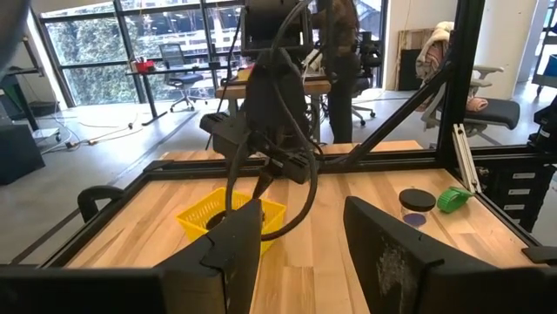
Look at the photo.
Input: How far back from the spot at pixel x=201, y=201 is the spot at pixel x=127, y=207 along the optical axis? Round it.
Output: About 0.1 meters
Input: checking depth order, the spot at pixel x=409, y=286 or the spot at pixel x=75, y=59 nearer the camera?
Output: The spot at pixel x=409, y=286
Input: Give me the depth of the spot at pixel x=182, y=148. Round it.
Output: About 3.2 meters
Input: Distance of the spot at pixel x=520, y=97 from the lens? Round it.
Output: About 3.6 meters
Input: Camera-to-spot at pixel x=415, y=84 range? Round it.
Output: About 4.0 meters
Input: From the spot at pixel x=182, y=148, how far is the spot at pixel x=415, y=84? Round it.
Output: About 3.3 meters
